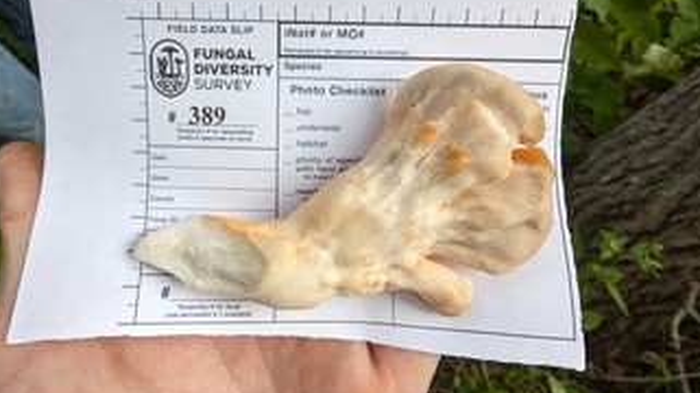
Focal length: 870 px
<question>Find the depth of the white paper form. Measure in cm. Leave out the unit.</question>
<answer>22.3</answer>
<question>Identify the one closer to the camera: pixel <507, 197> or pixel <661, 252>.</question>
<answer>pixel <507, 197></answer>
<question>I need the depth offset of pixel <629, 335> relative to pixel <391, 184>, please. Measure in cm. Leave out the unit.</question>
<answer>10.9</answer>
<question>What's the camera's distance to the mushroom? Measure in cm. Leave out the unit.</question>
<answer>21.0</answer>
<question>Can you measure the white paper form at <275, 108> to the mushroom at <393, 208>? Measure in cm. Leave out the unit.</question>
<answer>4.0</answer>
